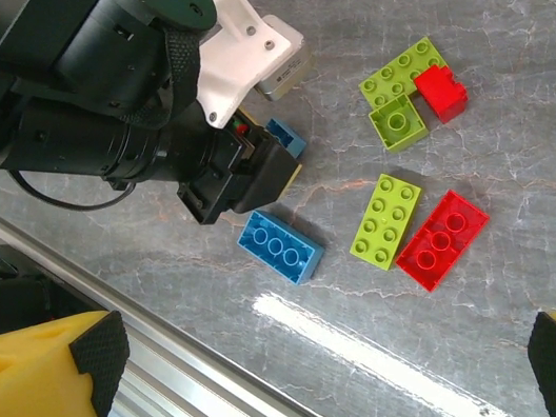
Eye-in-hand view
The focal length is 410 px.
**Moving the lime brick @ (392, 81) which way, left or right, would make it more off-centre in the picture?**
Right.

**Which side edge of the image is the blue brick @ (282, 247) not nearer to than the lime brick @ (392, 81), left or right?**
Right.

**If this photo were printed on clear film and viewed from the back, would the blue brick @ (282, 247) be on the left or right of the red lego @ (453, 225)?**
Right.

